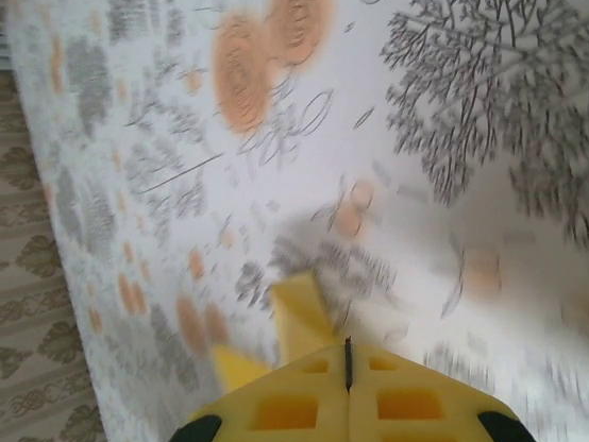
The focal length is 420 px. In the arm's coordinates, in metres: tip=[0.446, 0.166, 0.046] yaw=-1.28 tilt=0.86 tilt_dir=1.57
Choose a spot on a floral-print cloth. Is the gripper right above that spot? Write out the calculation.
Floral-print cloth: at (438, 131)
Spot straight below the gripper: (438, 316)
Offset right in the image ≈ 0.000 m
Offset up in the image ≈ 0.051 m
Image right, in the arm's axes = (cos(yaw), sin(yaw)) = (cos(-1.28), sin(-1.28)) = (0.287, -0.958)
Image up, in the arm's axes = (-sin(yaw), cos(yaw)) = (0.958, 0.287)
Move = offset right × image right + offset up × image up = 0.000 × (0.287, -0.958) + 0.051 × (0.958, 0.287) = (0.049, 0.015) m
Target = tip + move = (0.446, 0.166) + (0.049, 0.015) = (0.495, 0.181) m
Distance to move = √(0.049² + 0.015²) = 0.051 m
Lined up (within 0.02 m)? 0.051 ≥ 0.02, so no
